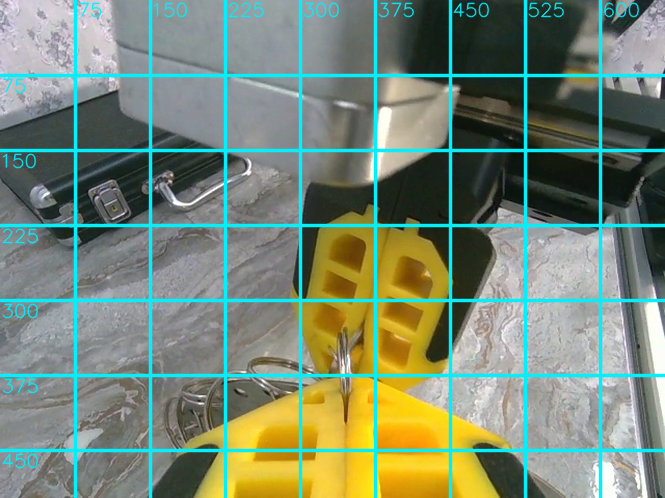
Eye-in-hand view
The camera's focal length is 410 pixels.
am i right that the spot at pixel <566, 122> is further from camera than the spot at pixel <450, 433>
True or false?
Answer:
true
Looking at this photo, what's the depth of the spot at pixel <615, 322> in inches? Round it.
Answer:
11
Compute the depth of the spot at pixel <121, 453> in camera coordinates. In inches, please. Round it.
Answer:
9
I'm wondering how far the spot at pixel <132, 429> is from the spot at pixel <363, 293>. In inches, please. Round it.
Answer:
8
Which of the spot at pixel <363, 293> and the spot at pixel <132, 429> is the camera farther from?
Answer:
spot at pixel <132, 429>
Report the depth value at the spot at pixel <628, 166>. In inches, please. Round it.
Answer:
4
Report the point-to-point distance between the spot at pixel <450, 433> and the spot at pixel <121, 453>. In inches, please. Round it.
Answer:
9
